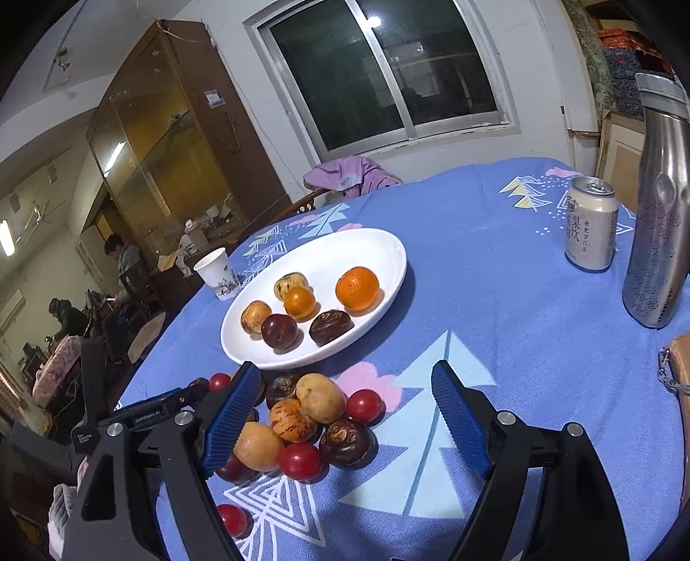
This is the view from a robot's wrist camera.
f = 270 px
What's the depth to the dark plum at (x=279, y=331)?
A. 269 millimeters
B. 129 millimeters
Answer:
A. 269 millimeters
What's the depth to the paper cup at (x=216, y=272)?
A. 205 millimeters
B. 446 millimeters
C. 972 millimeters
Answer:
B. 446 millimeters
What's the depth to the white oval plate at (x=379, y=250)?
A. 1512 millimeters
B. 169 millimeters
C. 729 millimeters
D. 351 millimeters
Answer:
D. 351 millimeters
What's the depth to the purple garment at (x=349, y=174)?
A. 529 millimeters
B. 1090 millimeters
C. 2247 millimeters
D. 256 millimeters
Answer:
B. 1090 millimeters
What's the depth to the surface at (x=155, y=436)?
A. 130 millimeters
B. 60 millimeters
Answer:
B. 60 millimeters
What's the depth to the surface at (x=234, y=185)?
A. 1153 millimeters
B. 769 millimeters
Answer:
A. 1153 millimeters
